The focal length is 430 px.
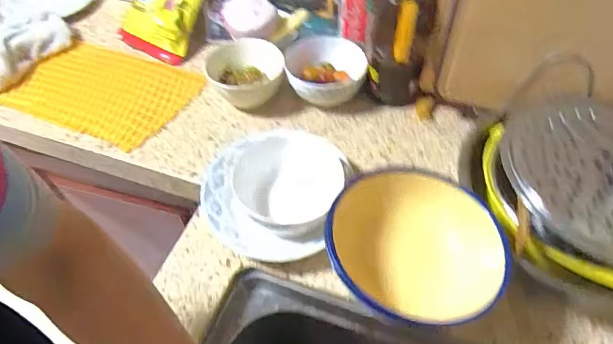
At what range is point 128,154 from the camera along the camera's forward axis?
0.666 meters

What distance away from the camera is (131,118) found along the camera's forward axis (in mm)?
714

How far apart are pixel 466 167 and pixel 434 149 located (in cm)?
8.8

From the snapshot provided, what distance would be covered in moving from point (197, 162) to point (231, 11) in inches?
11.94

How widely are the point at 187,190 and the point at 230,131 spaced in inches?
4.52

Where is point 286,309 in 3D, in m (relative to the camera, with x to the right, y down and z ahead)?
(-0.025, 0.174, 0.547)

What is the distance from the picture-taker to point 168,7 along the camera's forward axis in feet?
2.625

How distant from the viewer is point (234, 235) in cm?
53.8

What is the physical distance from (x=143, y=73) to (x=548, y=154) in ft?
2.172

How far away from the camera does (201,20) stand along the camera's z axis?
0.794 meters

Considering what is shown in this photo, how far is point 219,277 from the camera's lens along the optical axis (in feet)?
1.770

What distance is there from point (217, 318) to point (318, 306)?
0.126 m

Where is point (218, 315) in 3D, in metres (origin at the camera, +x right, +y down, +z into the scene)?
(-0.108, 0.176, 0.532)

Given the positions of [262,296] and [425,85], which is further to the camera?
[425,85]

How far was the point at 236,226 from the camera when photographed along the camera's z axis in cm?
54.7

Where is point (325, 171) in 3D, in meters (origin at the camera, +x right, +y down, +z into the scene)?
(0.027, -0.001, 0.613)

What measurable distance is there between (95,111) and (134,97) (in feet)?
0.219

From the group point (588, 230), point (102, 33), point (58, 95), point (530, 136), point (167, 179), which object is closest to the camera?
point (588, 230)

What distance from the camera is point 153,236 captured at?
0.831m

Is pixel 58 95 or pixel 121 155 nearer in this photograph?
pixel 121 155

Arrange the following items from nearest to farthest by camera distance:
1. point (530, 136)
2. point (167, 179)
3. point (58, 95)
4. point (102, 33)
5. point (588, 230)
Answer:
point (588, 230), point (530, 136), point (167, 179), point (58, 95), point (102, 33)

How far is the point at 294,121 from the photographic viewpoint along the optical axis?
2.313 ft

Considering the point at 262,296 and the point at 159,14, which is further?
the point at 159,14
